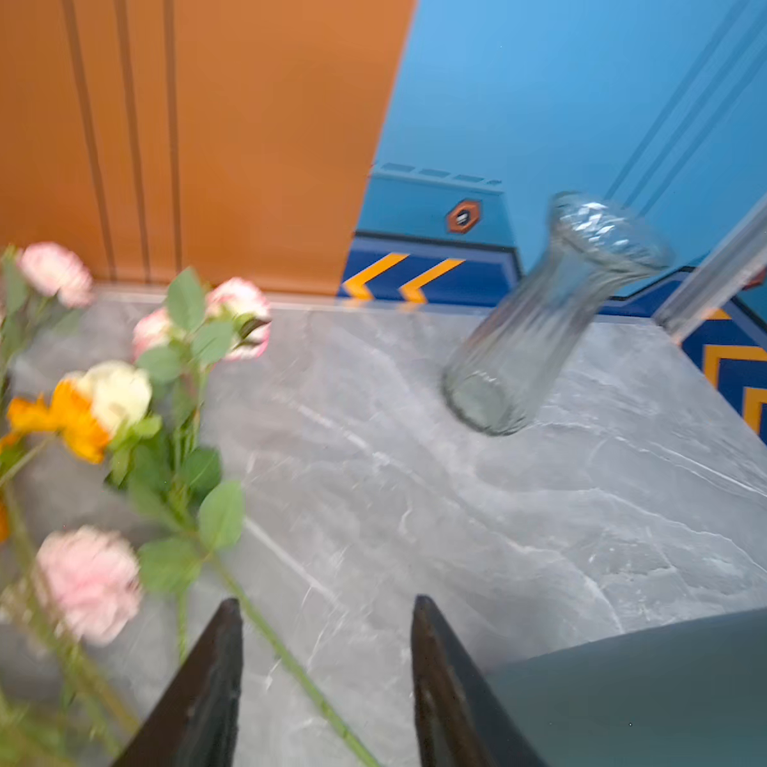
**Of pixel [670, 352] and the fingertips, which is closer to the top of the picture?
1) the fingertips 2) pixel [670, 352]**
2) pixel [670, 352]

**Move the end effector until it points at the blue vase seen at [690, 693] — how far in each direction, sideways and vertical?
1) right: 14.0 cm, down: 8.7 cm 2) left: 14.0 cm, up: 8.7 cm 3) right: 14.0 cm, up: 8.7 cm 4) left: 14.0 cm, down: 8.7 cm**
1) right: 14.0 cm, down: 8.7 cm

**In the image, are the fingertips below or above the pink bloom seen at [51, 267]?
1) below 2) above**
1) below

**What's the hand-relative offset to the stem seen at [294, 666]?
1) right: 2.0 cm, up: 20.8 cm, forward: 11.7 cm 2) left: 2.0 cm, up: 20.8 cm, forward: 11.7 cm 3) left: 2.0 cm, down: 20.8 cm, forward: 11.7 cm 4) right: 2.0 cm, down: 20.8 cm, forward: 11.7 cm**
3) left: 2.0 cm, down: 20.8 cm, forward: 11.7 cm

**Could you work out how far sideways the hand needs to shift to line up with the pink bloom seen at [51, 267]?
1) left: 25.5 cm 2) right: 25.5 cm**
1) left: 25.5 cm

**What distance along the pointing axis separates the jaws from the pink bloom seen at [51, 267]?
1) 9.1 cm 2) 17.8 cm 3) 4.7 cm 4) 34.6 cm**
4) 34.6 cm

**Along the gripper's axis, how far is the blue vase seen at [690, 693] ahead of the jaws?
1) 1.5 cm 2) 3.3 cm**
2) 3.3 cm

